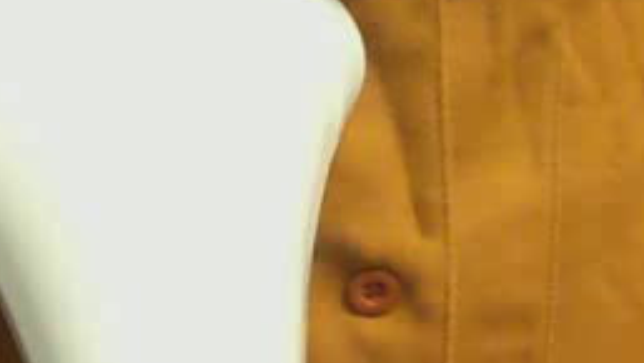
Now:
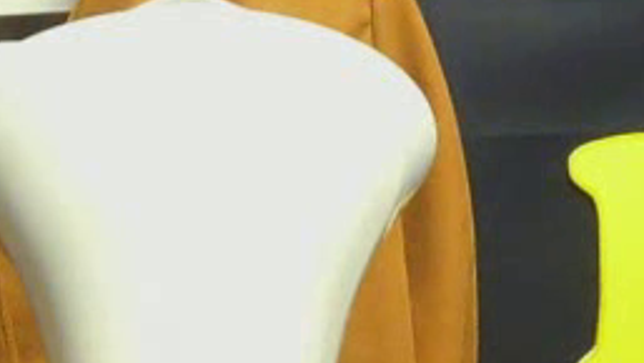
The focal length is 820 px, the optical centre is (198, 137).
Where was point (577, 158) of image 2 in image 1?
out of view
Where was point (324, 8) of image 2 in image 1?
out of view
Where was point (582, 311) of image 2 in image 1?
out of view
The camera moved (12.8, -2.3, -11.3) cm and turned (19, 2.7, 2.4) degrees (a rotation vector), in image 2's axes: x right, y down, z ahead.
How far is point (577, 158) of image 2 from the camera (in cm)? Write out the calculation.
Match in image 1: out of view, so can't triangulate
Estimated depth ≈ 77.8 cm
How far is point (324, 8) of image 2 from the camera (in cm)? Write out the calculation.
Match in image 1: out of view, so can't triangulate
Estimated depth ≈ 34.3 cm
